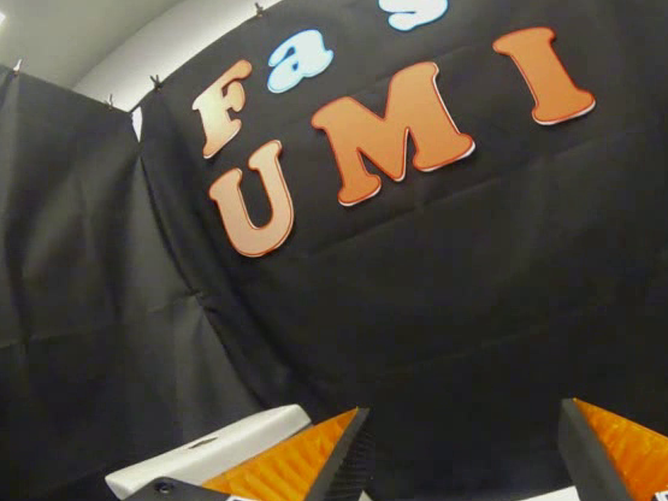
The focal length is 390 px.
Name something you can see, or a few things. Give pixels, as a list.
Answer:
- toilet (212,449)

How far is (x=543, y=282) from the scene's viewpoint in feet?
2.811

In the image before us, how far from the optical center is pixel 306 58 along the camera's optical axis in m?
1.212

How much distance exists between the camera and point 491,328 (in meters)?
0.925

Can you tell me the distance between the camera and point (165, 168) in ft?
5.003

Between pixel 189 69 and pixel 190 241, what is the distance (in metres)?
0.902

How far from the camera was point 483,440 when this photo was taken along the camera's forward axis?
37.42 inches

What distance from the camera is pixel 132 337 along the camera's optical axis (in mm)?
1130

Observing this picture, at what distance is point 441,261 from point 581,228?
1.223 ft

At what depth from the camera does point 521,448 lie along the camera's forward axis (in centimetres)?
89.4

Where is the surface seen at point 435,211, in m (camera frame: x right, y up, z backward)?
(0.257, 0.117, -0.988)

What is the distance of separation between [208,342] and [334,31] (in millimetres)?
1256

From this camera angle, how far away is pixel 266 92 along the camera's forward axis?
1.289 metres

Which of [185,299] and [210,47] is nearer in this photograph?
[185,299]

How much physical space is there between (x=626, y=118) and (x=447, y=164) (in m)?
0.494

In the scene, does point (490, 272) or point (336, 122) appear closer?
point (490, 272)

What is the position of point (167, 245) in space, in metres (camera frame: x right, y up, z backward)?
(-0.648, 0.024, -1.423)

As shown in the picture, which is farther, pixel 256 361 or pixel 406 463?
pixel 256 361
